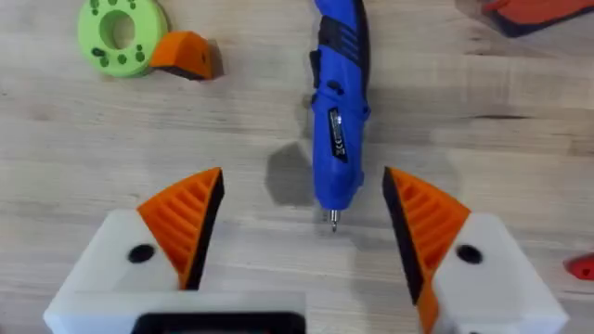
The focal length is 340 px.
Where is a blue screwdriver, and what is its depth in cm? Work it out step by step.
Pixel: (339, 59)
Endpoints: (315, 115), (368, 115)
Size in the image = 368 - 315 = 53 px
Physical size ≈ 4.9 cm
Depth = focal length * physical size / size in the image = 340 * 4.9 / 53 = 31.4 cm
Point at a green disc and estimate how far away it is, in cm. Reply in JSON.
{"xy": [122, 63], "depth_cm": 34.1}
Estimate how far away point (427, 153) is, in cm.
34.5
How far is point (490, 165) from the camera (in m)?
0.341
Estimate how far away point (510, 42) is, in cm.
32.6
